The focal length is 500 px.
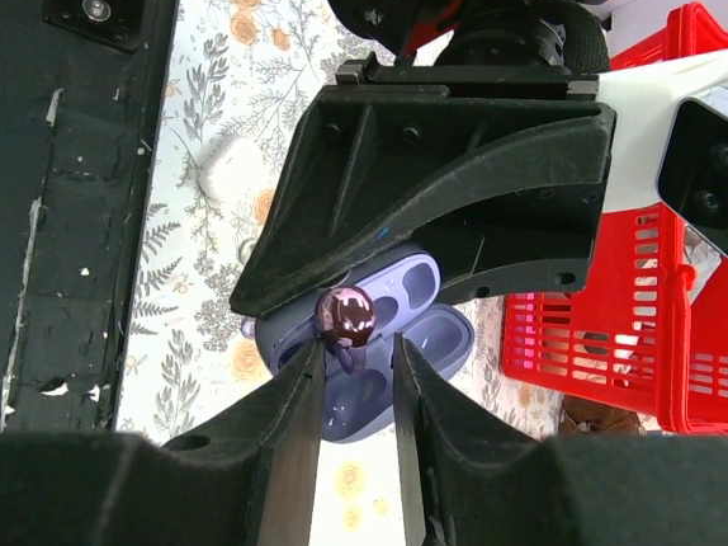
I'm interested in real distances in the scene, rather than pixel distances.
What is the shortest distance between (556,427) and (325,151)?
0.686 meters

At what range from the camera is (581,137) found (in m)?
0.141

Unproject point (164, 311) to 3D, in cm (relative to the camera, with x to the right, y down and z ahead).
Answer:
(-17.1, 3.3, 42.4)

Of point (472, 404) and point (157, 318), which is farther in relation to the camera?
point (157, 318)

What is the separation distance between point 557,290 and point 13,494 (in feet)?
0.621

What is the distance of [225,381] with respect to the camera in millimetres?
450

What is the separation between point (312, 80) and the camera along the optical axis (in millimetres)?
525

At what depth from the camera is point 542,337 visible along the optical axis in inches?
24.06

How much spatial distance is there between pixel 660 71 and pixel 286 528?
16.1cm

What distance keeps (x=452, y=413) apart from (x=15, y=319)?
1.270 ft

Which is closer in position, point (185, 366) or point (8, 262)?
point (8, 262)

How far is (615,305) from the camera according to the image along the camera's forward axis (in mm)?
530

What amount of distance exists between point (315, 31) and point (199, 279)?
29.3cm

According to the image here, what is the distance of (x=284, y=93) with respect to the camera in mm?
505

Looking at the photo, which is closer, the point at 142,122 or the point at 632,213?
the point at 142,122

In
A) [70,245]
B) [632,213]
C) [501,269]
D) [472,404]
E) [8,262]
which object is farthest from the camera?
[632,213]

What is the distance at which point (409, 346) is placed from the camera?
134 millimetres

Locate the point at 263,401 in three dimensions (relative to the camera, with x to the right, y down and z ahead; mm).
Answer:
(-19, 24, 94)

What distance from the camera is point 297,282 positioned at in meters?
0.151

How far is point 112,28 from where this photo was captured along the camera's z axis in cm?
41.1

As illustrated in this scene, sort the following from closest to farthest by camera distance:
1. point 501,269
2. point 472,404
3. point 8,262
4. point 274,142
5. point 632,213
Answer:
point 472,404, point 501,269, point 8,262, point 274,142, point 632,213

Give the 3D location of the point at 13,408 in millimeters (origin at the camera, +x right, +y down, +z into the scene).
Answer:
(-257, 99, 359)

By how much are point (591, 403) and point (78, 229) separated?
2.179ft
